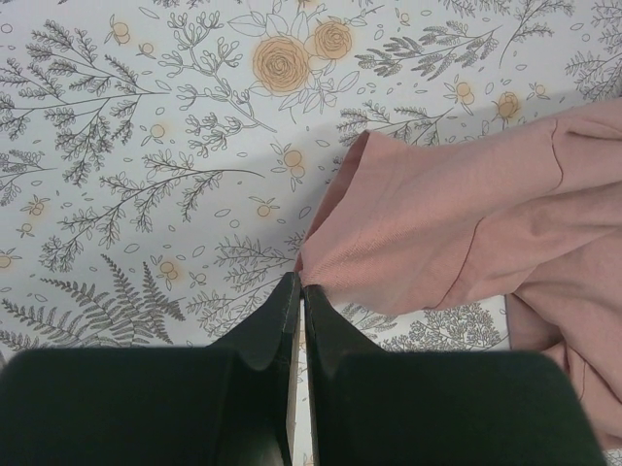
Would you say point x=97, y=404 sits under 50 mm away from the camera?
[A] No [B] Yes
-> B
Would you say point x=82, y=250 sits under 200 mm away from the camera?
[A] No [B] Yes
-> A
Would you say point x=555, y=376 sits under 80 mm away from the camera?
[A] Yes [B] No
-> A
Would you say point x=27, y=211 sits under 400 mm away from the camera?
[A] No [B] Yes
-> B
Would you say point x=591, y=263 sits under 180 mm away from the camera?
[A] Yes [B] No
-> B
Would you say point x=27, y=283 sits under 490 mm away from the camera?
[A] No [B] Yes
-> B
